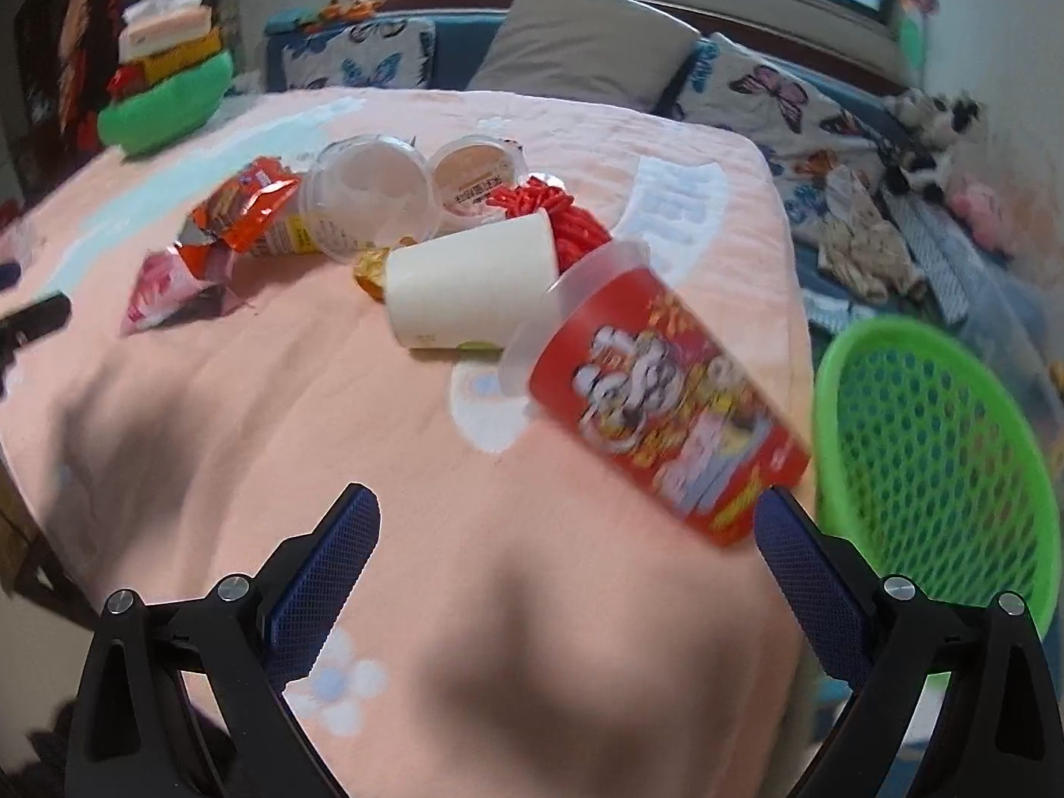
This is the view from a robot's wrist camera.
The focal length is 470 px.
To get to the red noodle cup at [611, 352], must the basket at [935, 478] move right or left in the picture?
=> left
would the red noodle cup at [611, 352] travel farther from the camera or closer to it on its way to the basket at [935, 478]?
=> farther
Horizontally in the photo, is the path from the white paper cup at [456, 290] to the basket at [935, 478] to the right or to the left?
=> right
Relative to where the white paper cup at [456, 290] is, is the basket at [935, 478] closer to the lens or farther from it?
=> farther
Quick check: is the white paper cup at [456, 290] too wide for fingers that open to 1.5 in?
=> yep
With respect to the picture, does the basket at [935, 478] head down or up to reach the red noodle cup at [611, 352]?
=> up
